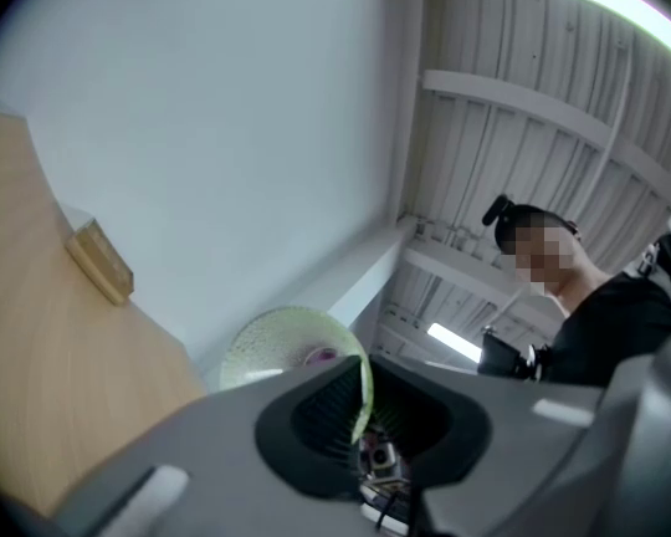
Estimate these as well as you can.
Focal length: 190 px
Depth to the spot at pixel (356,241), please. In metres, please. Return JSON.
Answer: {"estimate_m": 1.453}
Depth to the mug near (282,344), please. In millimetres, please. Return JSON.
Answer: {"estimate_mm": 124}
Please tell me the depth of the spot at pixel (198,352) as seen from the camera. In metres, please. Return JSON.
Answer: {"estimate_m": 0.778}
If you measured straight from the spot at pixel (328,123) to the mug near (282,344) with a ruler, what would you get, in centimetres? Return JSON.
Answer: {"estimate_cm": 96.3}
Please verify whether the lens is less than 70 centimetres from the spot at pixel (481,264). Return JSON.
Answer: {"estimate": false}
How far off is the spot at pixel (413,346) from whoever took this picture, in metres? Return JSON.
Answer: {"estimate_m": 2.874}
